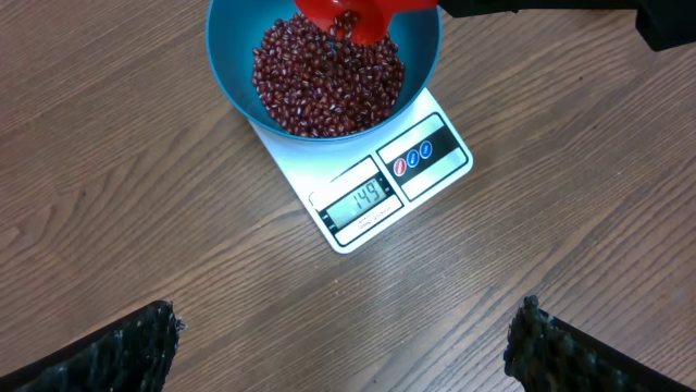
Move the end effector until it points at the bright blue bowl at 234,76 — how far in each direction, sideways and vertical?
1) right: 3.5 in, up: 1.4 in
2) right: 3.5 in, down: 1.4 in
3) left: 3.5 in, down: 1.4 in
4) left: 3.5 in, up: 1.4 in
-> 4) left: 3.5 in, up: 1.4 in
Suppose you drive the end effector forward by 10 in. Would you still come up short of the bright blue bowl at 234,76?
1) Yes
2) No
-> 2) No
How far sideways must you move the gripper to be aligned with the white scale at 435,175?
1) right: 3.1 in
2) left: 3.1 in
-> 1) right: 3.1 in
